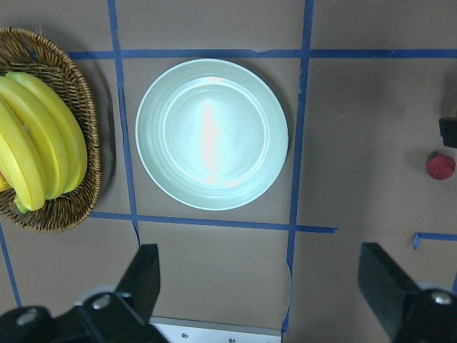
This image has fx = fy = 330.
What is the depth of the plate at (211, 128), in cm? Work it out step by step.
True size: about 19.6 cm
Edge pixels: (136, 134), (287, 134)
Apparent size = 287 - 136 = 151 px
Distance from the camera = focal length * true size / apparent size = 330 * 19.6 / 151 = 42.8 cm
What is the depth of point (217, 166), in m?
0.45
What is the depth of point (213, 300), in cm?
54.1
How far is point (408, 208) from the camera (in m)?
0.45
